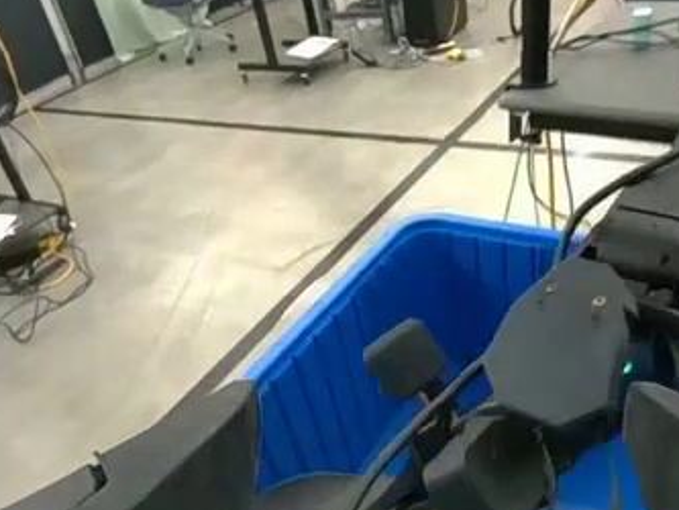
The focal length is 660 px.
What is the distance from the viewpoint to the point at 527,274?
0.67 meters

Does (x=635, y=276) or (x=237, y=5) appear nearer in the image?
(x=635, y=276)

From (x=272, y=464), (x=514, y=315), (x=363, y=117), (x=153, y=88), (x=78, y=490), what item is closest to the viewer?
(x=78, y=490)

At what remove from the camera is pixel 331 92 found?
13.476ft

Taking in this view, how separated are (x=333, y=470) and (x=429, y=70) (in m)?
3.78

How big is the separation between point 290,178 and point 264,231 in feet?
1.53

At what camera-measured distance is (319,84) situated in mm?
4284

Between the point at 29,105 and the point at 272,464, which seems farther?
the point at 29,105

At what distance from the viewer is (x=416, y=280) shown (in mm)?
728

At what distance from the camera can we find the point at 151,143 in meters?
4.00

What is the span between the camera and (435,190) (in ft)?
9.50

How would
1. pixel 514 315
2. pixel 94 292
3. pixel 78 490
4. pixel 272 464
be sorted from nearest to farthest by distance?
pixel 78 490
pixel 514 315
pixel 272 464
pixel 94 292

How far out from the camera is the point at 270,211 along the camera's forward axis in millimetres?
3032

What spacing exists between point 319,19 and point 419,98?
4.416ft

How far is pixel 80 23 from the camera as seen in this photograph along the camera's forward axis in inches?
204.62

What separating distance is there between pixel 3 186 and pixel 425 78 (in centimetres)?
243.2

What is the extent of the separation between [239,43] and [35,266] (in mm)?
2701

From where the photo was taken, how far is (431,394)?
393 mm

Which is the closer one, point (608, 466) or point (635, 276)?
point (635, 276)

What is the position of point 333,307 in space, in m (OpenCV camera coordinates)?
(-0.004, 0.050, 0.626)

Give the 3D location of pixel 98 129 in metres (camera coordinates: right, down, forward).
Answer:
(-1.523, -0.794, 4.371)

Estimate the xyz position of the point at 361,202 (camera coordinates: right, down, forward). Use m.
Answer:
(0.106, -0.226, 2.934)

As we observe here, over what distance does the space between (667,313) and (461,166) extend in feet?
9.10
